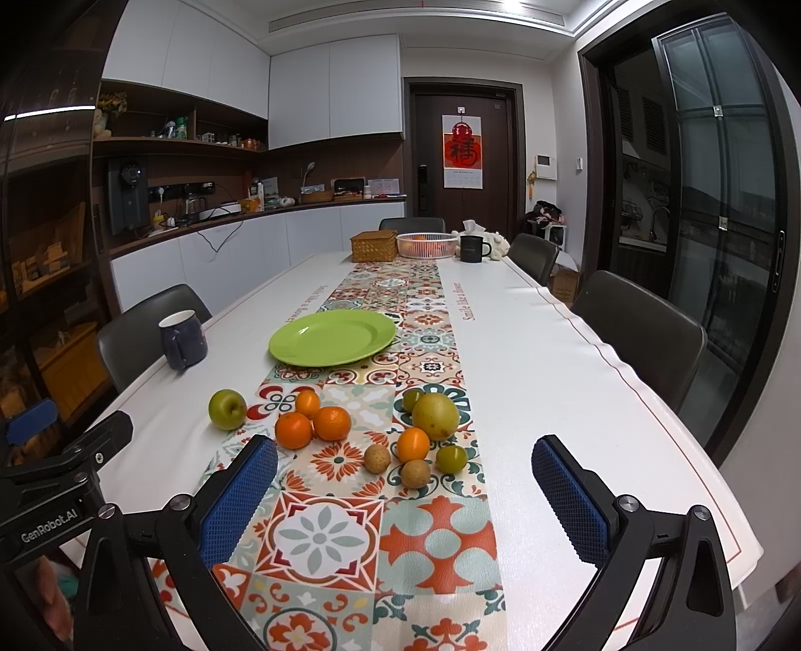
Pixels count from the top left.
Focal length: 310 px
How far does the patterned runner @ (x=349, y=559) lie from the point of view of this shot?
Roughly 19.4 centimetres

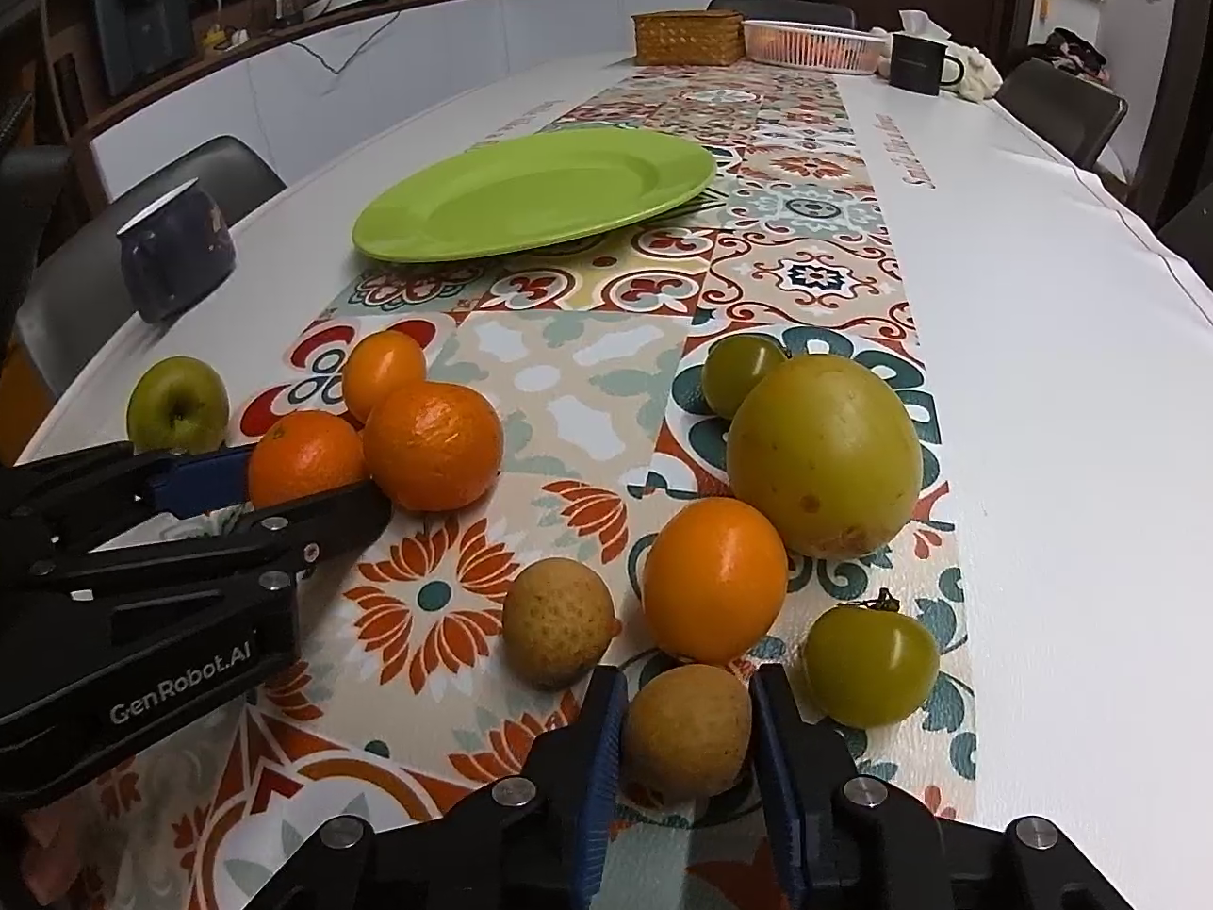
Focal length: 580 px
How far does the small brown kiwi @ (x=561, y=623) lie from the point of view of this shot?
Roughly 11.8 centimetres

